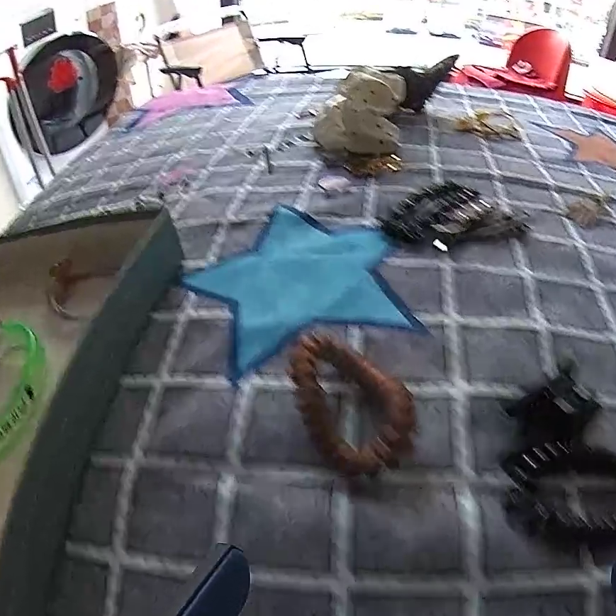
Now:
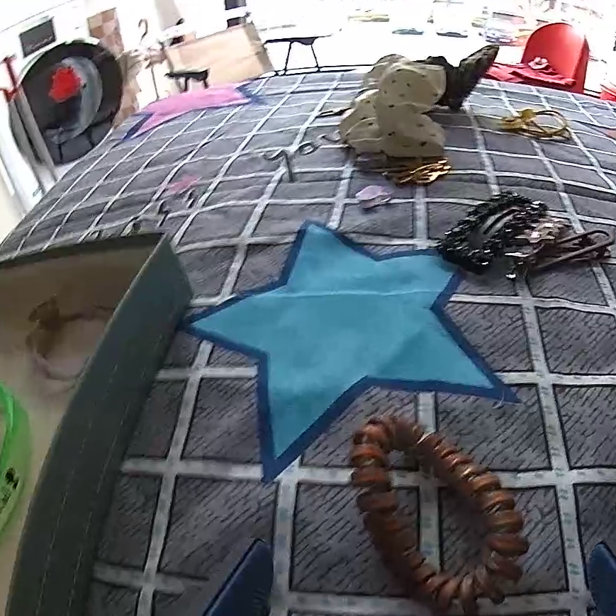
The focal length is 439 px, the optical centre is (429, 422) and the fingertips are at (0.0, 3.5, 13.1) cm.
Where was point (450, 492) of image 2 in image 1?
[367, 395]
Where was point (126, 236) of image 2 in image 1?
[132, 212]
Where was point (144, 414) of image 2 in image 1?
[141, 345]
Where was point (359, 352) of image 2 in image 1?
[309, 300]
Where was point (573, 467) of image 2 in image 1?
[467, 382]
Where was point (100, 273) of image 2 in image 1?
[108, 241]
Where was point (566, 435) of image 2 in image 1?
[465, 360]
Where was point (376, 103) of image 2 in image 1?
[343, 108]
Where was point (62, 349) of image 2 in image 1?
[74, 299]
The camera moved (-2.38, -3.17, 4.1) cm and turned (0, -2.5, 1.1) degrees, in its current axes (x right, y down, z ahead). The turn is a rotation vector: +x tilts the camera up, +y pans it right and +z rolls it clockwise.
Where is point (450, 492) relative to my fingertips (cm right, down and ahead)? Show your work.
In image 1: (367, 395)
Lens distortion: small
With the camera's turn undone = (367, 395) rotated by (0, 2.5, -1.1) degrees = (386, 396)
Disparity in y = 396 − 492 = -96 px
Pixels from centre = 396 − 422 = -26 px
Depth = (focal length × move down − pixels from centre × move ahead) ÷ disparity = (439 × (-3.17) − (-26) × 4.1) ÷ (-96) = (-1391.63 − (-106.6)) ÷ (-96) = -1285.03 ÷ (-96) = 13.4 cm
Right of the camera = (x − centre x) × depth ÷ focal length = (450 − 429) × 13.4 ÷ 439 = 0.6 cm
Down from the camera = (y − centre y) × depth ÷ focal length = (492 − 422) × 13.4 ÷ 439 = 2.1 cm
From the fingertips = (right, down, depth) − fingertips = (0.6, 2.1, 13.4) − (0.0, 3.5, 13.1) = (0.6, -1.4, 0.3) cm
If I closed now, would that point be between the fingertips? maybe
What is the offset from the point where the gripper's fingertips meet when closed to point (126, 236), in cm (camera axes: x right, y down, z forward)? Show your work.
In image 1: (132, 212)
Lens distortion: too large to triangulate
Estimated depth ≈ 13.9 cm
Right of the camera ≈ -12.7 cm
Down from the camera ≈ -7.8 cm
From the fingertips = (right, down, depth) − fingertips = (-12.7, -7.8, 13.9) − (0.0, 3.5, 13.1) = (-12.7, -11.3, 0.8) cm
If I closed now, would that point be between the fingertips? no
